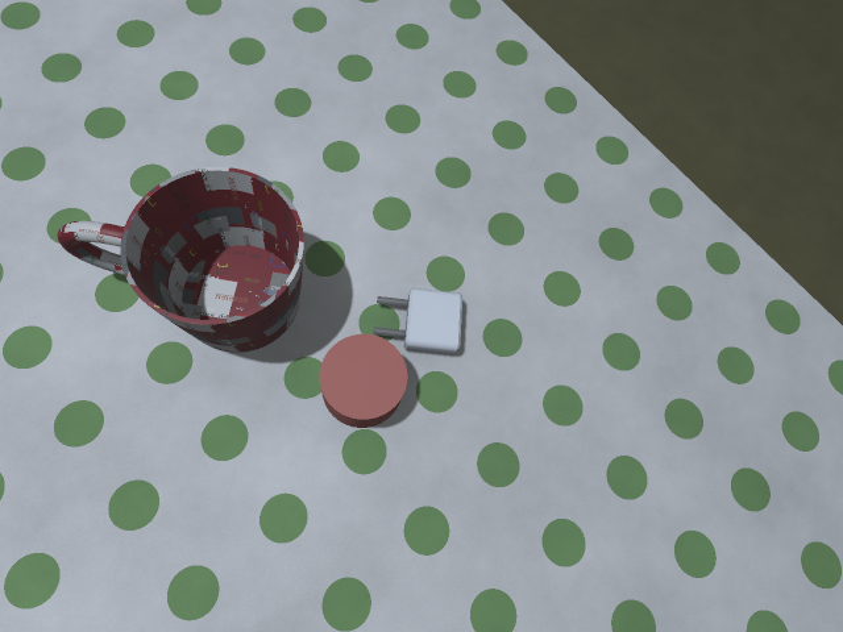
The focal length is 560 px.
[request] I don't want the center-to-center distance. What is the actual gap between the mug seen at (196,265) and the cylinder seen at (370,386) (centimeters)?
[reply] 2.9 cm
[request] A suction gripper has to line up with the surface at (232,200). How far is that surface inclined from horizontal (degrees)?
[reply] 84°
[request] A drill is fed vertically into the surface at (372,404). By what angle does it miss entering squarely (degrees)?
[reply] 0°
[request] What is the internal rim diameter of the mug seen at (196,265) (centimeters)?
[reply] 7.7 cm
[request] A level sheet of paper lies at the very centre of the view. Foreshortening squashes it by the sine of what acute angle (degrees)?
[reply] 69°
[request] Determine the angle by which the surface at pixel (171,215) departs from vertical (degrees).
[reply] 6°
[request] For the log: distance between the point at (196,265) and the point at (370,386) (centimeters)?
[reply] 12.9 cm
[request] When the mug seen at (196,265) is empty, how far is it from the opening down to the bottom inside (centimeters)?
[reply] 6.6 cm
